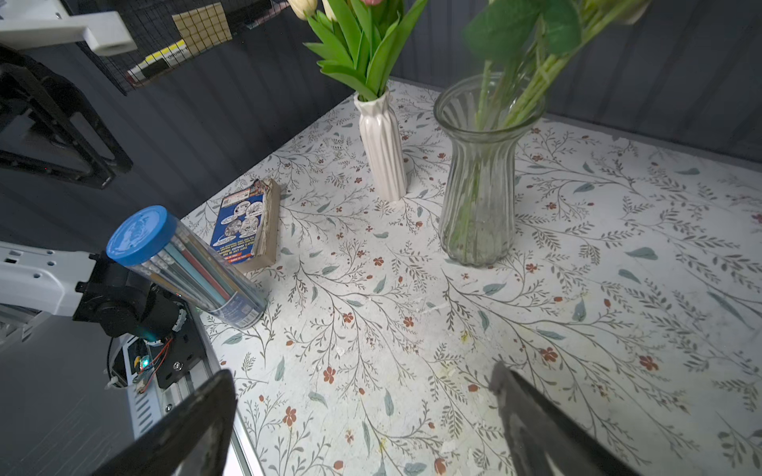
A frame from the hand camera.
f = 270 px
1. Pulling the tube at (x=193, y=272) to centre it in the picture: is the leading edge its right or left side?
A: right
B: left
A: right
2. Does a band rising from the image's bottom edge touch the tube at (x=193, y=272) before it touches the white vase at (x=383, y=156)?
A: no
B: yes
B: yes
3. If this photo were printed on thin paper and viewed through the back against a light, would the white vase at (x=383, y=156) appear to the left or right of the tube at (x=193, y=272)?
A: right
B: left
B: left
